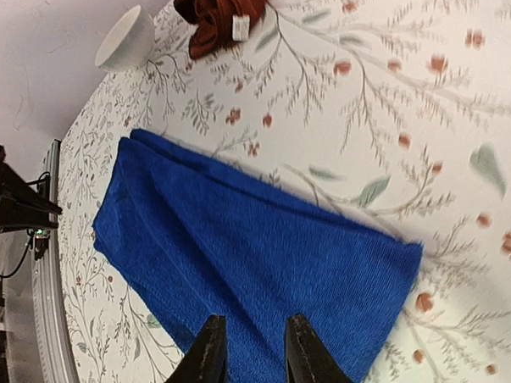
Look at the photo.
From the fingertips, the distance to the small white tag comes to 27.0 centimetres.
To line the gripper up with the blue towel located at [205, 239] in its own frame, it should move 3.6 centimetres to the left and 4.6 centimetres down.
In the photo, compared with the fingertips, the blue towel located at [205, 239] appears higher.
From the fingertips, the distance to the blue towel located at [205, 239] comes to 12.5 centimetres.
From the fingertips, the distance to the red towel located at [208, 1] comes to 31.5 centimetres.
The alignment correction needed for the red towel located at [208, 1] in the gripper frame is 4.9 centimetres to the left and 14.6 centimetres up.
